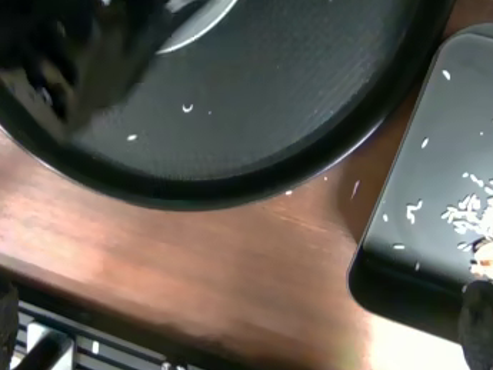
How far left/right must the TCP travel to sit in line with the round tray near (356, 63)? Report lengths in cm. Right: 7.4 centimetres
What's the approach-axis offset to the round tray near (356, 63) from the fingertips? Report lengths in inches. 8.2 inches
